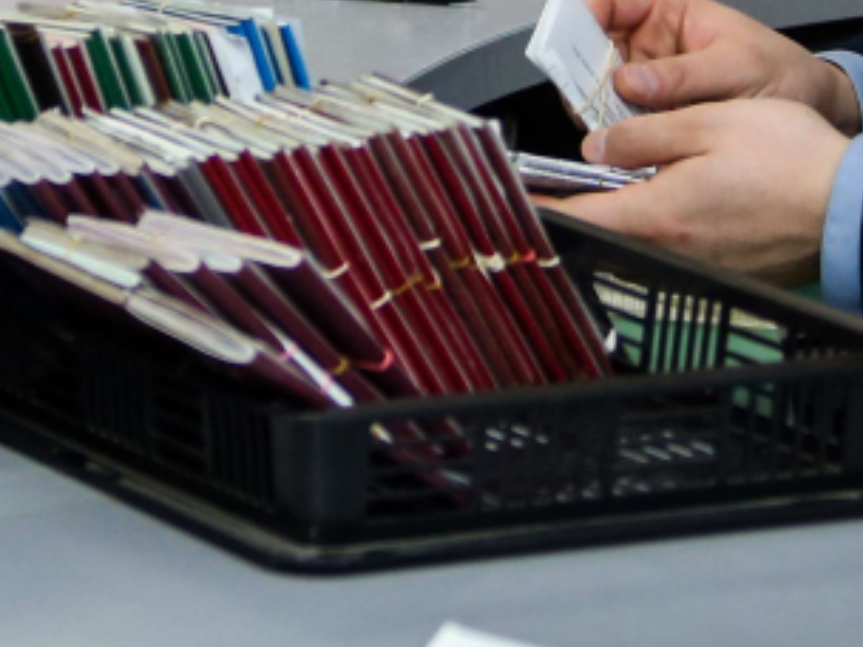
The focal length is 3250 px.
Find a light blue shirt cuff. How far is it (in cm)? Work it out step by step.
Position in the image: (847, 225)
Edges: (838, 307), (861, 134)
Size in pixels = √((861 - 838)² + (307 - 134)²) = 175 px
True size ≈ 6.5 cm
Depth = focal length · true size / size in pixels = 3250 · 6.5 / 175 = 120.7 cm
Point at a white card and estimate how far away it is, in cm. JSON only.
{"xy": [580, 58], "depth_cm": 125.5}
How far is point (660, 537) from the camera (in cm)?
100.6
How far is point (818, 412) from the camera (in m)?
1.02
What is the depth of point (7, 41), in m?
1.05
